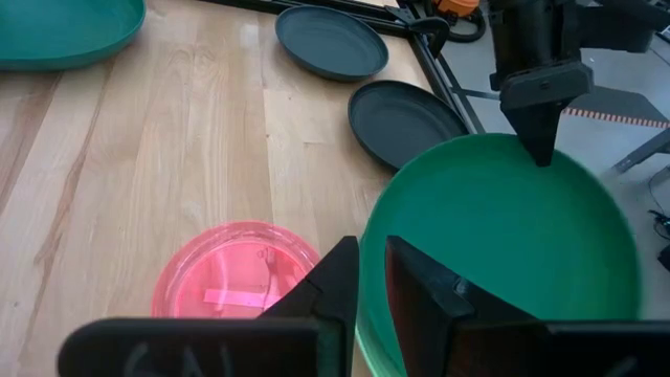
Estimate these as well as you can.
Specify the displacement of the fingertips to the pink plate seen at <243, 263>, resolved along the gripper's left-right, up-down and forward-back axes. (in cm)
10.0 to the left, 12.2 down, 18.0 forward
